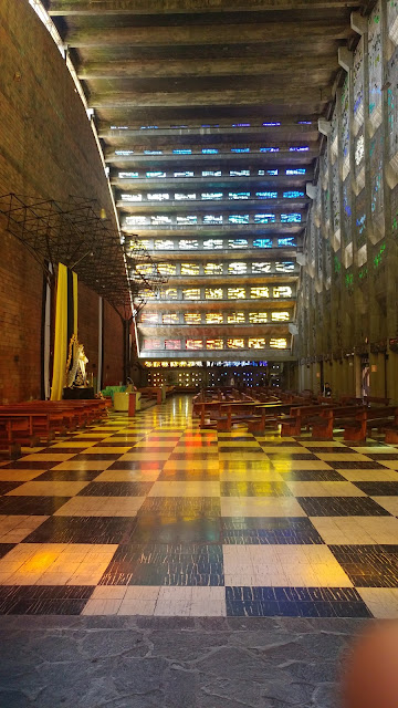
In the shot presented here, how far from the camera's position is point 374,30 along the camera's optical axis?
57.0ft

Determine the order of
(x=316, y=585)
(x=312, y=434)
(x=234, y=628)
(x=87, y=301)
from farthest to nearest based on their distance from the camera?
(x=87, y=301) > (x=312, y=434) > (x=316, y=585) > (x=234, y=628)

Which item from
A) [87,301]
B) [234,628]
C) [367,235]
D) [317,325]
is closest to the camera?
[234,628]

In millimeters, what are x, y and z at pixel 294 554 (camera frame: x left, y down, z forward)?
(-688, 1443, 3521)

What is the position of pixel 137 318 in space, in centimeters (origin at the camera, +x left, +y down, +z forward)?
(465, -272, 3712)

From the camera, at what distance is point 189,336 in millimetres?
37656

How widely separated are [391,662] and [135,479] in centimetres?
431

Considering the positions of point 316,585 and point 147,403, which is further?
point 147,403

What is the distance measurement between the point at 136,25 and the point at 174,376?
24205mm

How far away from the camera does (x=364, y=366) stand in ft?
66.5

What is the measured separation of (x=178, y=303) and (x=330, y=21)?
2046cm

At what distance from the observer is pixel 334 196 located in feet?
80.1

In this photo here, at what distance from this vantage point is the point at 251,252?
34312mm

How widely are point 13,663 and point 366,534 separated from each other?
2.81 meters

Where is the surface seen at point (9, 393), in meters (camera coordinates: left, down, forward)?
(5.11, 1.06, 13.20)

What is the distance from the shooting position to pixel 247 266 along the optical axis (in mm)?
36062

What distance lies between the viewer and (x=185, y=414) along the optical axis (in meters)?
17.0

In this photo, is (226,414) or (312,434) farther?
(226,414)

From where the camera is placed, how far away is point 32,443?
353 inches

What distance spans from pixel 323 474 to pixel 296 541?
8.88ft

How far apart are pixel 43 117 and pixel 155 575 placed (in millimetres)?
16934

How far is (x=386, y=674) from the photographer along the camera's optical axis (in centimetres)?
207

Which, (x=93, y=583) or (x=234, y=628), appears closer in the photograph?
(x=234, y=628)
